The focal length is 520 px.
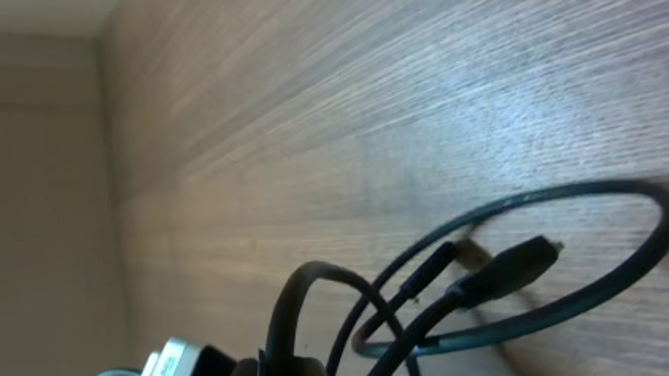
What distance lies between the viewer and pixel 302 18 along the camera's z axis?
0.361 metres

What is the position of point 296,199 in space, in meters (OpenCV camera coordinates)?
(-0.029, 0.009, 0.387)

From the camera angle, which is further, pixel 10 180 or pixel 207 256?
pixel 10 180

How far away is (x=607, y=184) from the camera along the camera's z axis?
0.698 feet

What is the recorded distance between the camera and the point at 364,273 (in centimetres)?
33.4

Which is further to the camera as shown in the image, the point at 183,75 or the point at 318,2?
the point at 183,75

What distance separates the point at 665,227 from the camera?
198 millimetres

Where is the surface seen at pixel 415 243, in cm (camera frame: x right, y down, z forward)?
(4.4, 3.1, 29.4)

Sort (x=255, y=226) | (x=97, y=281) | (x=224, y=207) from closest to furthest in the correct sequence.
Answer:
(x=255, y=226), (x=224, y=207), (x=97, y=281)

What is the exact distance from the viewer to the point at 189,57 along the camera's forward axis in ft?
1.703

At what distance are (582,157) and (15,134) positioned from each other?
2.553 ft

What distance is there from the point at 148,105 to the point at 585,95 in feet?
1.764

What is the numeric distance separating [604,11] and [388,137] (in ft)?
0.417

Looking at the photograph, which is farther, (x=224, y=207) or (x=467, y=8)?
(x=224, y=207)

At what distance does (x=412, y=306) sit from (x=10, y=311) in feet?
2.178

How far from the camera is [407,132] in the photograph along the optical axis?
0.964 ft

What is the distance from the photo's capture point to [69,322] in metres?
0.749

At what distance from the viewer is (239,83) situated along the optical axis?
1.445 feet

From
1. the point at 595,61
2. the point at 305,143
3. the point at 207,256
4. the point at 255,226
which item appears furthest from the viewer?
the point at 207,256

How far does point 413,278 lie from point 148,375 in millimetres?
147

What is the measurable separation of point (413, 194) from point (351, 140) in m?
0.060

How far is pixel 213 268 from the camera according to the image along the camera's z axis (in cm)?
52.1

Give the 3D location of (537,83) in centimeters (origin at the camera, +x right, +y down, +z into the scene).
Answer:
(8.7, -4.5, 23.1)
